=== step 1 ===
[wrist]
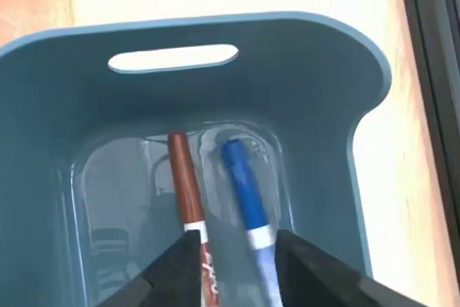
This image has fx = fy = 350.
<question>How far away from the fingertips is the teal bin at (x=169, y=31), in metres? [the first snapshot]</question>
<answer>0.069m</answer>
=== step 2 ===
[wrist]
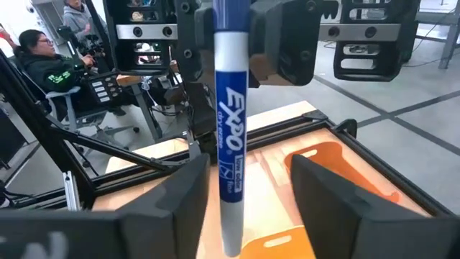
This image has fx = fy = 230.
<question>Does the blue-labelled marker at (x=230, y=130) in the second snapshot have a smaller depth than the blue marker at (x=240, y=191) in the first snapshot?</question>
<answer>yes</answer>
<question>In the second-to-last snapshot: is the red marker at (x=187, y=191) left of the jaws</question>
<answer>yes</answer>
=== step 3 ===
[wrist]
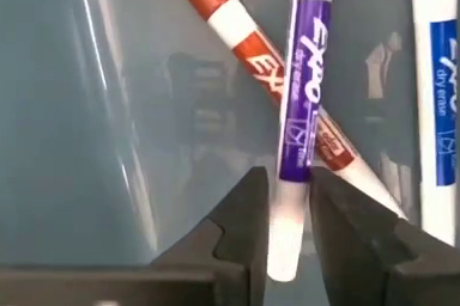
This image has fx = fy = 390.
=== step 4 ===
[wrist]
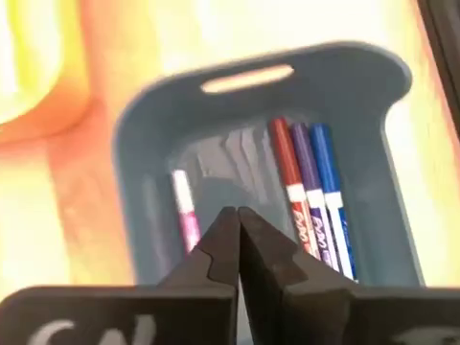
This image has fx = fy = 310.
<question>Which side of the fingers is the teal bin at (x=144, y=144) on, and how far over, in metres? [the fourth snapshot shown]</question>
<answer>0.040m to the left</answer>
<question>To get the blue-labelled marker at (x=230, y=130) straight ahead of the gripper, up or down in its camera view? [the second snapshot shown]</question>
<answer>up</answer>
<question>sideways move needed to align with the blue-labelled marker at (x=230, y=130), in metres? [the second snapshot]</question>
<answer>0.010m to the left</answer>
